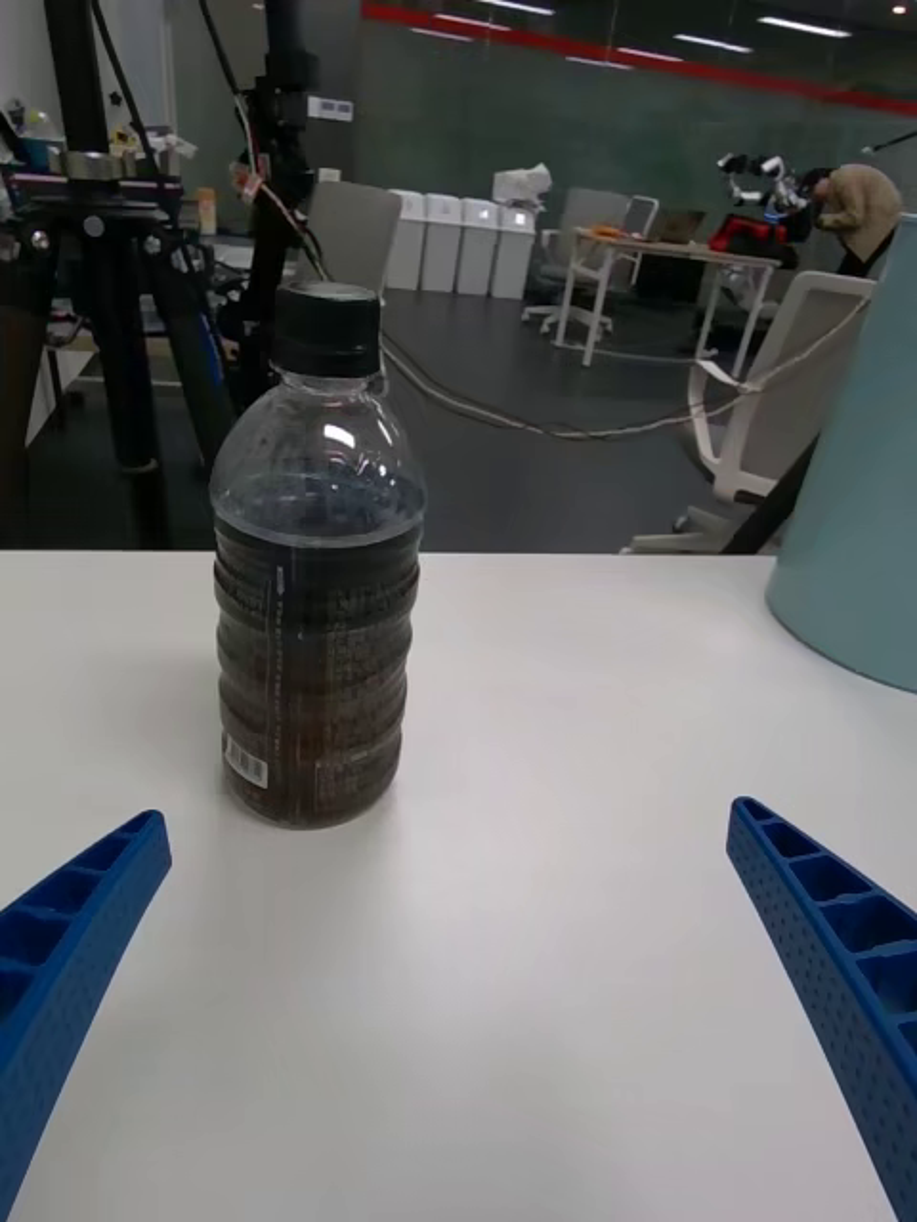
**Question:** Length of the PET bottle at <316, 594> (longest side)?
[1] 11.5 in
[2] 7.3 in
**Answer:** 2

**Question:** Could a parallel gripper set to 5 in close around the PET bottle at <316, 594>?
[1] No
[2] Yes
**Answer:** 2

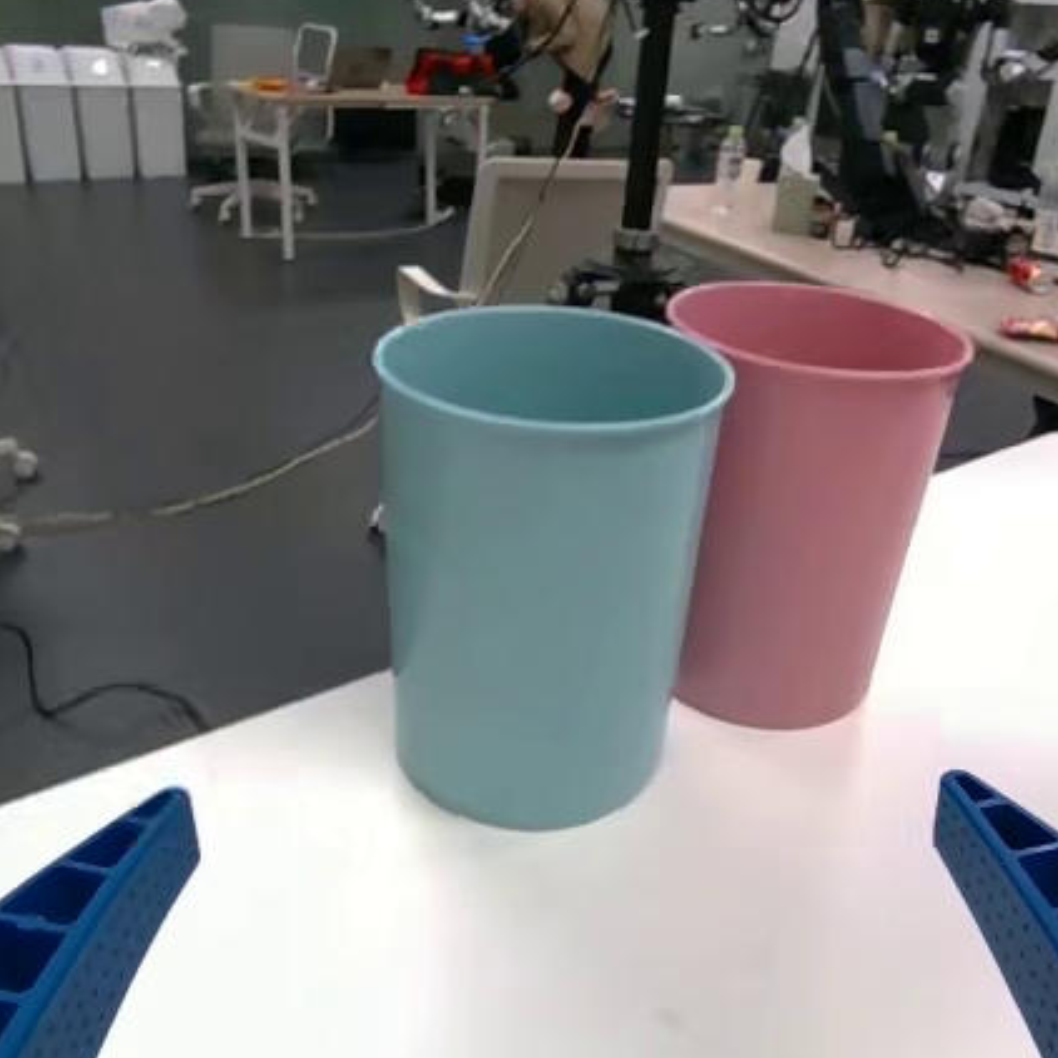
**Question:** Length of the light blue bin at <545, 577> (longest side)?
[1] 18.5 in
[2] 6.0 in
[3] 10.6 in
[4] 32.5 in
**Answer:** 3

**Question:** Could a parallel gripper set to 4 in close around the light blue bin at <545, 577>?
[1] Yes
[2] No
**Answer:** 2

